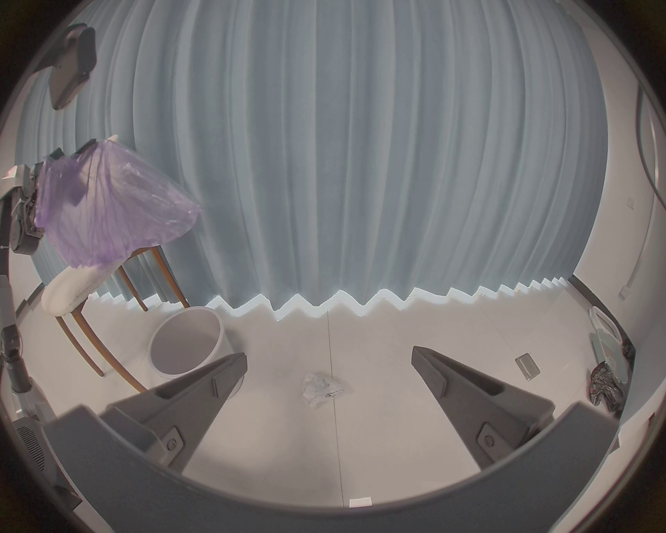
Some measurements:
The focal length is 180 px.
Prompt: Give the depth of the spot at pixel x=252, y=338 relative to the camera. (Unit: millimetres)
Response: 638 mm

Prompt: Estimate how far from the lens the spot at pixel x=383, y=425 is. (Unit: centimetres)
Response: 38.5 cm

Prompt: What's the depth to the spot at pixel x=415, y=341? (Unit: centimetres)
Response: 61.2 cm

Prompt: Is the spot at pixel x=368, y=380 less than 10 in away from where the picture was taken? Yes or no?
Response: No

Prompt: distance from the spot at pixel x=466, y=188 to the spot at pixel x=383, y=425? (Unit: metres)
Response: 0.773 m

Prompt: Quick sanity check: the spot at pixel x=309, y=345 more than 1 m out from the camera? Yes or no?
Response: No

